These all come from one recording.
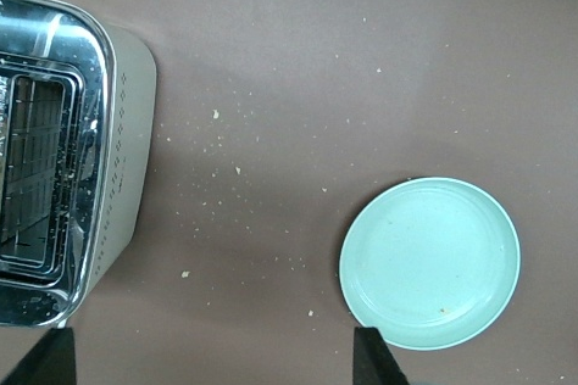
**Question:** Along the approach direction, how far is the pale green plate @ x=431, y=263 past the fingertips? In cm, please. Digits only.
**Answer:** 36.2

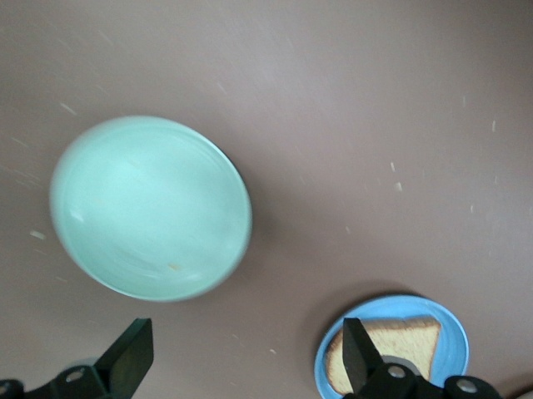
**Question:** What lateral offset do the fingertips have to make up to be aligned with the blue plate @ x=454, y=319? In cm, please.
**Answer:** right by 24.4

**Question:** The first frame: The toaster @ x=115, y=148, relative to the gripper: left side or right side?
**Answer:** left

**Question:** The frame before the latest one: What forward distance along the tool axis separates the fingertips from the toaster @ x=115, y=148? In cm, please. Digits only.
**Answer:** 20.5

